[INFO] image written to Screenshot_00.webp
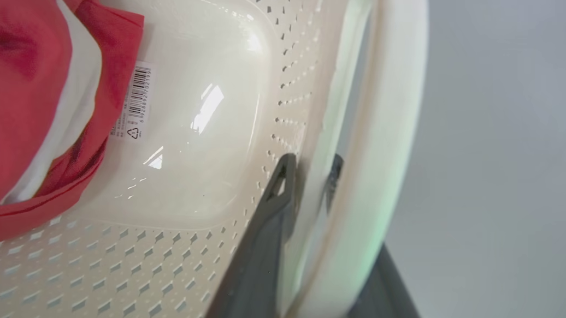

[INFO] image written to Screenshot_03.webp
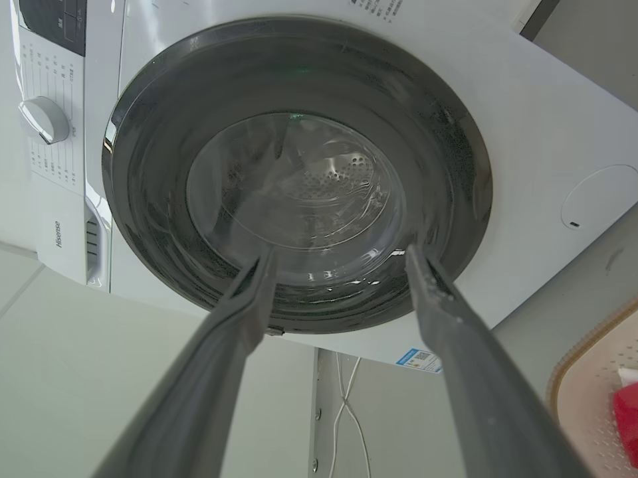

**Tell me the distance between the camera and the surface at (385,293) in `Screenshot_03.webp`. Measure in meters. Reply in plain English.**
Somewhere near 0.540 m.

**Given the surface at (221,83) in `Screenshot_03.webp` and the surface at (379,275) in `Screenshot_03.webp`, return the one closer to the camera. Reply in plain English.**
The surface at (221,83) in `Screenshot_03.webp` is closest.

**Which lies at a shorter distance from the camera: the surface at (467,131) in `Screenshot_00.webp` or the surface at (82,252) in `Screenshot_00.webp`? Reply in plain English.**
The surface at (82,252) in `Screenshot_00.webp` is nearer.

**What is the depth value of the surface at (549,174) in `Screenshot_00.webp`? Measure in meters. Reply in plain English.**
Roughly 0.257 m from the viewpoint.

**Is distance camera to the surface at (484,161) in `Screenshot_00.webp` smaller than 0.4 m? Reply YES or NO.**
YES.

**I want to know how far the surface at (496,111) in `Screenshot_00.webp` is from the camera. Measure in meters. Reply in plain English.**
0.257 m or so.

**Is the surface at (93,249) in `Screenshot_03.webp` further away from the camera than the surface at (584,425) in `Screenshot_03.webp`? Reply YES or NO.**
YES.

